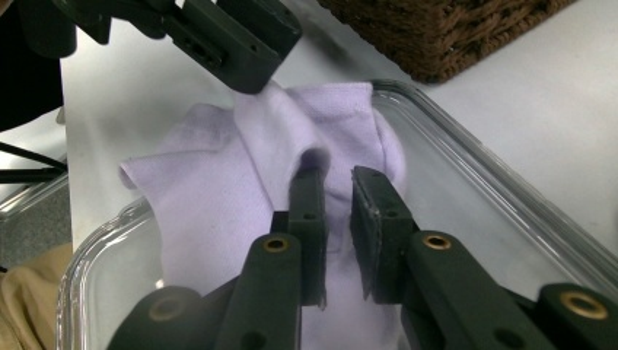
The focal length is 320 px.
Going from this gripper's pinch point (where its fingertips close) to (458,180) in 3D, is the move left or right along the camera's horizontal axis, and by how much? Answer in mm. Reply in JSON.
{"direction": "right", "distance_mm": 56}

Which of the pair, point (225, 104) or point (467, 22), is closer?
point (467, 22)

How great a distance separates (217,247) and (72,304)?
8.5 centimetres

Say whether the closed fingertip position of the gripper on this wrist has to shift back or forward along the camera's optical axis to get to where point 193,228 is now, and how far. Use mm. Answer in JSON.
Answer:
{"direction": "forward", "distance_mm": 20}

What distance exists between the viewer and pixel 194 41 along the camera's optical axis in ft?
0.408

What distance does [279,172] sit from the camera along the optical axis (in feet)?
0.343

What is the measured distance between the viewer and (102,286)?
151 millimetres

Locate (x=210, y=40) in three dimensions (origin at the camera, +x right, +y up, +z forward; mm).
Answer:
(-39, 53, 125)

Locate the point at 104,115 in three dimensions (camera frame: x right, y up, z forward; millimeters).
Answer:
(-144, 41, 222)

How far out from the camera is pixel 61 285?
0.501 ft

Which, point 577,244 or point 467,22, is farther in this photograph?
point 467,22

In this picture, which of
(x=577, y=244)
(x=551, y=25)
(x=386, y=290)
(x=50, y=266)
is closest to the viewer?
(x=386, y=290)

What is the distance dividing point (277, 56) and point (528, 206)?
11.7 cm

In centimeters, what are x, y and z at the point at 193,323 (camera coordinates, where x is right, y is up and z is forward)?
(-1.8, -2.3, 4.9)

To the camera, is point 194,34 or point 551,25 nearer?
point 194,34

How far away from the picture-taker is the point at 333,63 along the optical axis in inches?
7.65

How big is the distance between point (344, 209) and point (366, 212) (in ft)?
0.102

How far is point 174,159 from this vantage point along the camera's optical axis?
0.553 feet

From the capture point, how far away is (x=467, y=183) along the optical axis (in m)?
0.135

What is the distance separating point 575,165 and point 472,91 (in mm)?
56

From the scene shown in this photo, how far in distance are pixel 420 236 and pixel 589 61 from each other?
155 mm

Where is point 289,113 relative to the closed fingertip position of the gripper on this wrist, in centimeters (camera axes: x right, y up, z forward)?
(-1.6, 2.8, -0.3)

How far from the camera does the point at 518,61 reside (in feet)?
0.531

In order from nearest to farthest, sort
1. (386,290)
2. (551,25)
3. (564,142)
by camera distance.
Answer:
(386,290), (564,142), (551,25)

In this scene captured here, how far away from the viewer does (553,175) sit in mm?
128

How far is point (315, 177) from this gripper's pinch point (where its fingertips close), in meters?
0.019

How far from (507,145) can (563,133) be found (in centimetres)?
2.3
